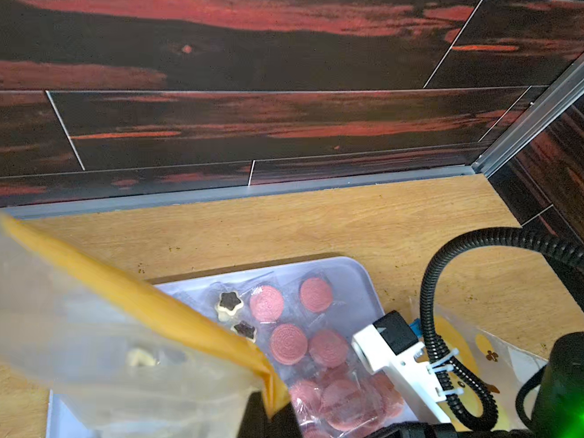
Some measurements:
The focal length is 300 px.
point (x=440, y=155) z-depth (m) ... 0.60
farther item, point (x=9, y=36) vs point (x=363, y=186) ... point (x=363, y=186)
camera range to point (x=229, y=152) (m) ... 0.41
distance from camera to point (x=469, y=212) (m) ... 0.56
